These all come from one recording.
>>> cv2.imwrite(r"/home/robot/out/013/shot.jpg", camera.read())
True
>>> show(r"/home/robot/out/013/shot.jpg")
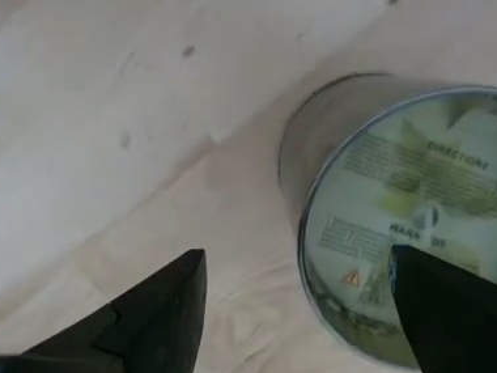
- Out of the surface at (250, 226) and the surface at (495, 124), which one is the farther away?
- The surface at (250, 226)
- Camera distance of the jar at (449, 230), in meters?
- 0.122 m
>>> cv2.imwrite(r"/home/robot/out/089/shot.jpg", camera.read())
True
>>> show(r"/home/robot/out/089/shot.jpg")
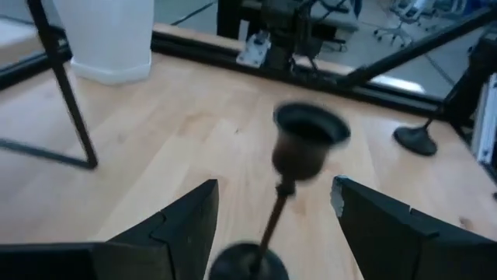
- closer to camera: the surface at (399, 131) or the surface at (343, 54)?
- The surface at (399, 131)
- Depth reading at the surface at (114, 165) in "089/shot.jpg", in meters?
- 0.284 m
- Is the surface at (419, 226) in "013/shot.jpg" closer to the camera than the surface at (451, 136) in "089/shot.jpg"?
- Yes
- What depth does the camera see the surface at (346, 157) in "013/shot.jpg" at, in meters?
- 0.115 m
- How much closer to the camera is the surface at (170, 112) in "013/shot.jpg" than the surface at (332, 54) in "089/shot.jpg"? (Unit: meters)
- 2.809 m
